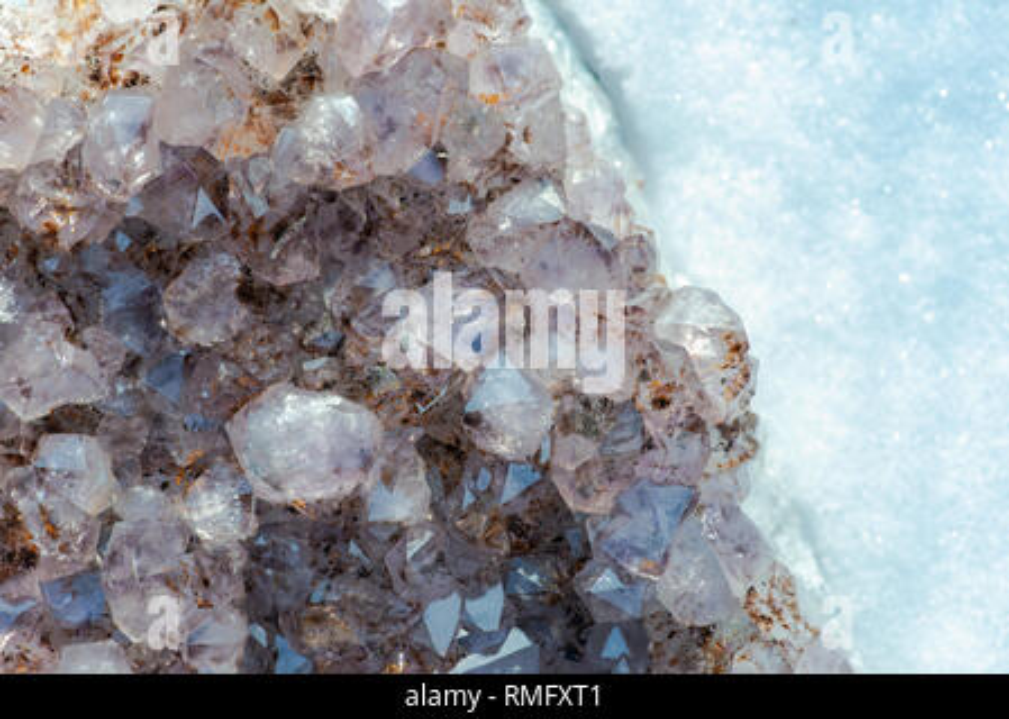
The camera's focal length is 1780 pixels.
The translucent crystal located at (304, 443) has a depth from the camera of seven inches.
